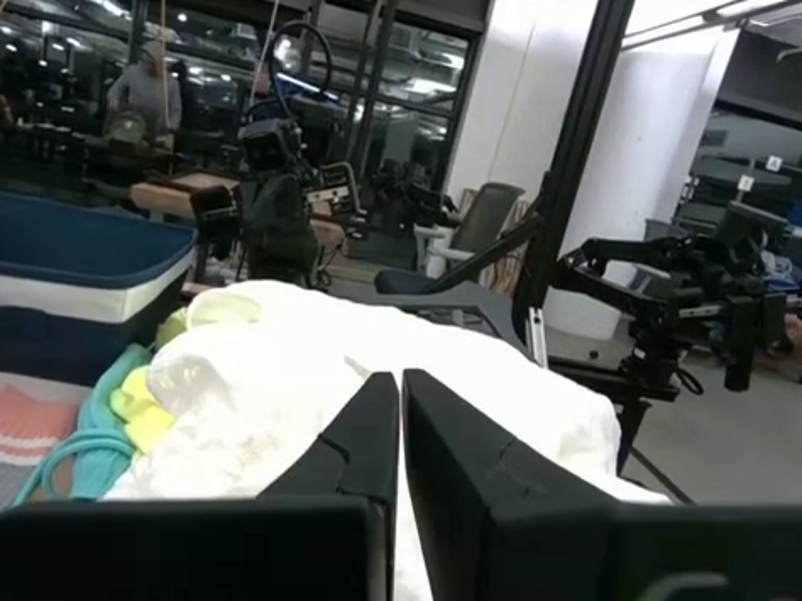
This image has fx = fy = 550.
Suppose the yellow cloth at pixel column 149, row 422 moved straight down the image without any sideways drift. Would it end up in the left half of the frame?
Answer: yes
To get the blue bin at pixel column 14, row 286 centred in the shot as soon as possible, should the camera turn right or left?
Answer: left
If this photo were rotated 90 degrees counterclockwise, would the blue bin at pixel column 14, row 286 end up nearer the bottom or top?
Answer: bottom
